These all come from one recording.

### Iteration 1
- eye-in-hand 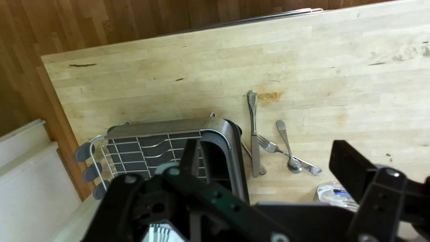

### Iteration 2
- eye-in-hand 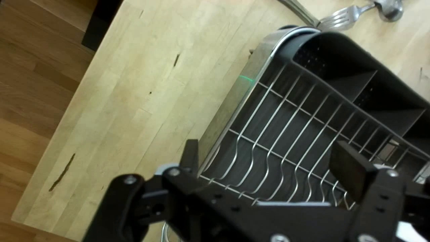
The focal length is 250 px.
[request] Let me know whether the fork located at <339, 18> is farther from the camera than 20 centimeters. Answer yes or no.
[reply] Yes
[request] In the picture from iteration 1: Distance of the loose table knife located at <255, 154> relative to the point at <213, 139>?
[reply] Straight-line distance, the point at <213, 139> to the loose table knife located at <255, 154>: 19.8 centimeters.
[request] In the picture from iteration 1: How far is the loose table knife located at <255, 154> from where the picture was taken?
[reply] The loose table knife located at <255, 154> has a depth from the camera of 66.1 centimeters.
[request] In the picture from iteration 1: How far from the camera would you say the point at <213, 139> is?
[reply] From the lens, the point at <213, 139> is about 50.4 centimeters away.
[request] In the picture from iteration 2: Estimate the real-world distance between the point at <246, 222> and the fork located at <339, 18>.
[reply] Between the point at <246, 222> and the fork located at <339, 18>, the distance is 42.8 centimeters.
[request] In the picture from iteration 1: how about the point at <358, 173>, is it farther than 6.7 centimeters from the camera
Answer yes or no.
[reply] Yes
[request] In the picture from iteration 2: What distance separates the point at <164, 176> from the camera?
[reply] The z-distance from the camera to the point at <164, 176> is 11.2 centimeters.
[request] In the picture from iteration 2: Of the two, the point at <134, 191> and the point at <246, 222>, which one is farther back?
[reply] Comparing the point at <134, 191> with the point at <246, 222>, the object at greater depth is the point at <134, 191>.
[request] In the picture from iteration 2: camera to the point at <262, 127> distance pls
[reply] The picture puts the point at <262, 127> at a depth of 39.5 centimeters.
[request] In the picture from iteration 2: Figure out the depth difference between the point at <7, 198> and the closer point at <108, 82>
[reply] The depth of the point at <7, 198> exceeds that of the point at <108, 82> by 91.6 centimeters.
